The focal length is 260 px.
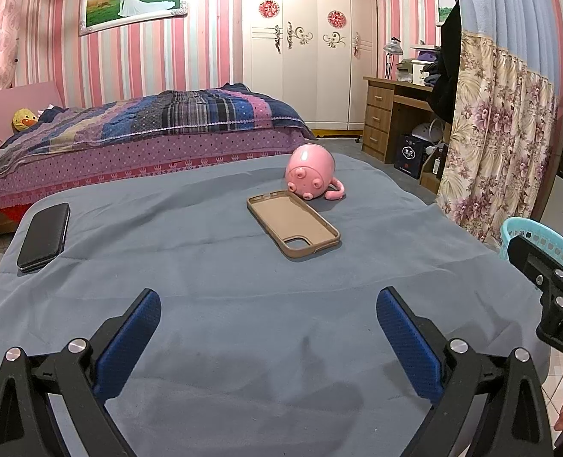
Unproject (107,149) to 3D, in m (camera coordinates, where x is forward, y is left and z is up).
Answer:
(0.990, 0.800, 0.362)

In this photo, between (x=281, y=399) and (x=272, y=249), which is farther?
(x=272, y=249)

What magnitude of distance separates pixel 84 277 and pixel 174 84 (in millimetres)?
2995

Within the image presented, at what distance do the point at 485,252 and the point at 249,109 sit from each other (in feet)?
3.75

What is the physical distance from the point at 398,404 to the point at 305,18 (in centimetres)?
291.9

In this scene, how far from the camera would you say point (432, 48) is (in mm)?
1496

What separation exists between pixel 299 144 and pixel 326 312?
1132 millimetres

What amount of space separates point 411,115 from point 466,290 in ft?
7.03

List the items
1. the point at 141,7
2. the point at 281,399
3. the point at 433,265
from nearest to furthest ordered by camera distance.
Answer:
1. the point at 281,399
2. the point at 433,265
3. the point at 141,7

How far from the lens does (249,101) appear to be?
1231 mm

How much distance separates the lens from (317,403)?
15.7cm

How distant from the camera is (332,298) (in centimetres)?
24.4

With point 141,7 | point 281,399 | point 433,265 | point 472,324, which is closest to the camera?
point 281,399

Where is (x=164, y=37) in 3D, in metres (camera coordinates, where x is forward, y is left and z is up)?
(2.152, 1.274, 2.124)

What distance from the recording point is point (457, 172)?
81.7 centimetres

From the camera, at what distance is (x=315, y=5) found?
77.46 inches

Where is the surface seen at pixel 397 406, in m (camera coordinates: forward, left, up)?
(0.149, -0.087, -0.132)

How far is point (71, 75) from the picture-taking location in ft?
6.34

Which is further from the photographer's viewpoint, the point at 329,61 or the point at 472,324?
the point at 329,61

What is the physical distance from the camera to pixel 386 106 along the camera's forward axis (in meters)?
1.94

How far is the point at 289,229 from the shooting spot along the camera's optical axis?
33.9cm

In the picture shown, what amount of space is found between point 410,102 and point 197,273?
2029 millimetres

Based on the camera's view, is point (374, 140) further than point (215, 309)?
Yes
